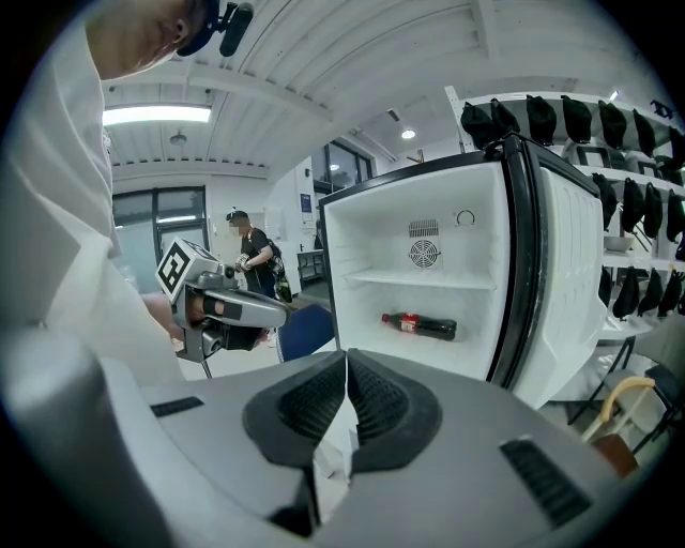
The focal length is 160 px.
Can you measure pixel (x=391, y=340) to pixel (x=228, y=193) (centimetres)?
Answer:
353.9 centimetres.
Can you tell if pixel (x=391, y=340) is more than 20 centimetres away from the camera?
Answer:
Yes.
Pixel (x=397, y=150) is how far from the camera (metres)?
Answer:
4.464 metres.
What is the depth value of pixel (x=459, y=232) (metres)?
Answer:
0.373 metres.
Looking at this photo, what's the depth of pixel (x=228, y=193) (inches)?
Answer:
97.8 inches.
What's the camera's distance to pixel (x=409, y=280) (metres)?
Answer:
0.325 metres.
